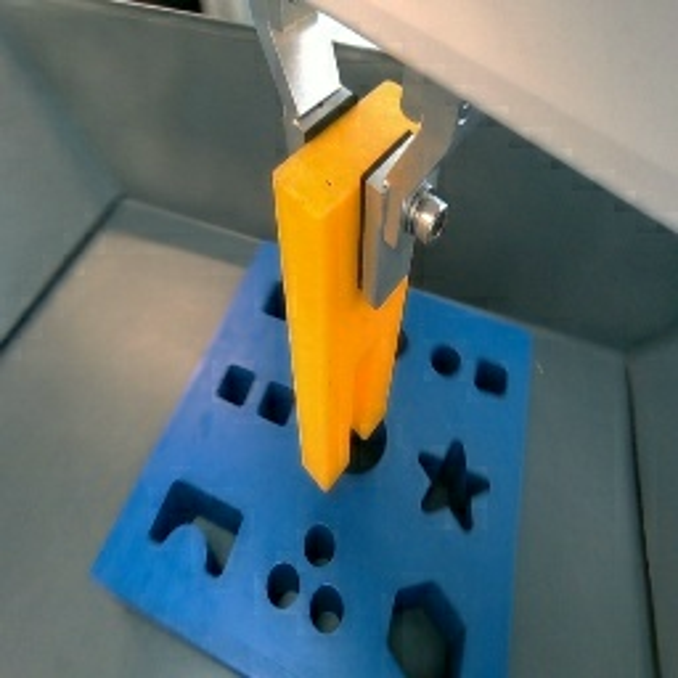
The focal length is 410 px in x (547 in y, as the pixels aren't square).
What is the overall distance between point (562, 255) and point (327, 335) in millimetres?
283

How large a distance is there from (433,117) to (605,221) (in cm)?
29.6

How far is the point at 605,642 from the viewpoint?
0.852 feet

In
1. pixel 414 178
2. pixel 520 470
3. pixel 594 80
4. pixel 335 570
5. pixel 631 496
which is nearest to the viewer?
pixel 594 80

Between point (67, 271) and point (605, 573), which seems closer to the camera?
point (605, 573)

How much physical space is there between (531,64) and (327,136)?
0.068 meters

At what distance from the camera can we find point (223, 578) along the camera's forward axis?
233 millimetres

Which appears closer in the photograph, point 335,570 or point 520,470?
point 335,570

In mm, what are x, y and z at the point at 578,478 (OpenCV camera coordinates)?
(188, 79, 311)

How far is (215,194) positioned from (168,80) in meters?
0.089

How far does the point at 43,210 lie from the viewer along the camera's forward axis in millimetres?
411

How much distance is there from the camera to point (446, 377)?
295 mm

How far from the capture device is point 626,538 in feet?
0.950

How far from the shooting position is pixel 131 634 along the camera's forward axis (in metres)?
0.264

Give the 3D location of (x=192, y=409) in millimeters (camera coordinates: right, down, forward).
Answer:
(-96, 36, 284)

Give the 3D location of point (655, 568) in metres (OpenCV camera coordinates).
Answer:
(0.215, 0.114, 0.272)

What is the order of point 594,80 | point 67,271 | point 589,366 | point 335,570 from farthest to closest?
point 67,271 → point 589,366 → point 335,570 → point 594,80

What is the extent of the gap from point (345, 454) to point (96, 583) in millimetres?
192

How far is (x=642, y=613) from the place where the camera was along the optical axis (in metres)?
0.268

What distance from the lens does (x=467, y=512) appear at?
26.0cm

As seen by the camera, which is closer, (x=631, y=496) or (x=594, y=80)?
(x=594, y=80)

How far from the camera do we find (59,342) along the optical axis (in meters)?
0.374

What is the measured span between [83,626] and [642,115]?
0.335 metres
